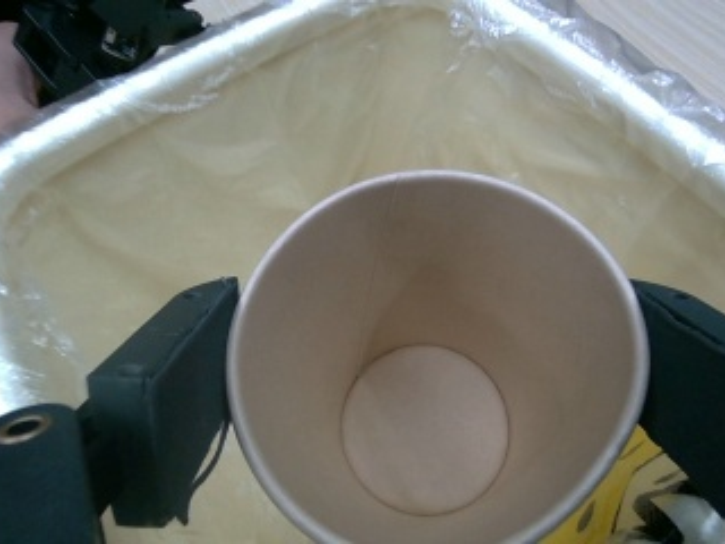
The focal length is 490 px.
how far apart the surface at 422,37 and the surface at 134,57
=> 17.7 centimeters
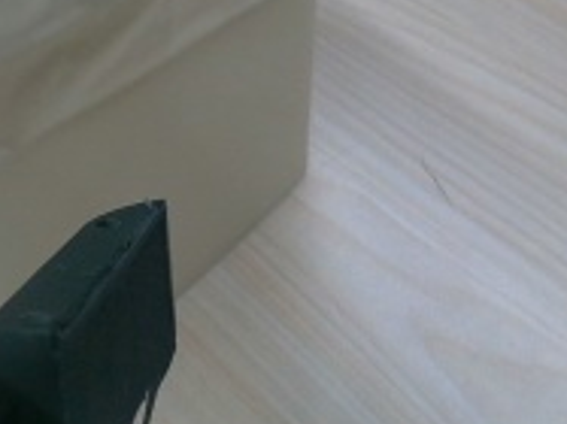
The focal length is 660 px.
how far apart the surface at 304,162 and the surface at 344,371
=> 8.1 centimeters
